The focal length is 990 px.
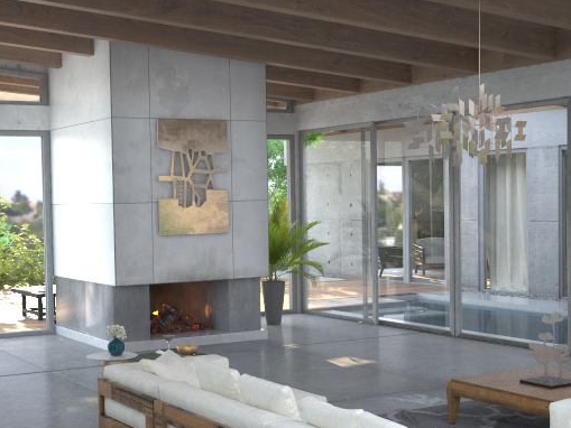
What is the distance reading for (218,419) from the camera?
19.0 ft

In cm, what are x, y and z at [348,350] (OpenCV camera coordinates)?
(71, 154, 1127)

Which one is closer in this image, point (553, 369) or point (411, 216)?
point (553, 369)

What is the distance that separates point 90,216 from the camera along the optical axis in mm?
11779

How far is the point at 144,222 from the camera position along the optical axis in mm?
11361

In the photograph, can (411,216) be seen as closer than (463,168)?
No

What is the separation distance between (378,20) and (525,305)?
3.86 metres

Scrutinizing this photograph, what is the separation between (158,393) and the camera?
6.51m

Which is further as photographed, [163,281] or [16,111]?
[16,111]

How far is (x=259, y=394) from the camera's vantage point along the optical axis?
5.71 meters

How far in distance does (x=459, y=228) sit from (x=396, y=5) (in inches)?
141

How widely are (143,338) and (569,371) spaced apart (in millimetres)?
5350

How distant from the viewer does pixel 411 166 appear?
1295 centimetres

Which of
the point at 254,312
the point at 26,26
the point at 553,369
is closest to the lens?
the point at 553,369

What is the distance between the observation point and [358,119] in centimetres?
1365

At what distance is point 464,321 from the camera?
39.9ft

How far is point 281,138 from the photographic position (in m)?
14.8

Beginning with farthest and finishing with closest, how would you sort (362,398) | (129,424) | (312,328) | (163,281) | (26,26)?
(312,328) → (163,281) → (26,26) → (362,398) → (129,424)

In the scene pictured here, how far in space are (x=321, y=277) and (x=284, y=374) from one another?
16.1ft

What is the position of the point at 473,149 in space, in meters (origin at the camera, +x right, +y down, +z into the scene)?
(1.23, -0.42, 6.64)

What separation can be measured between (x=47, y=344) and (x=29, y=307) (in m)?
1.05

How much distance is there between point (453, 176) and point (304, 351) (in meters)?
2.91

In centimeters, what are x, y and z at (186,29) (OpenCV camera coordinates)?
(-109, -203, 1097)
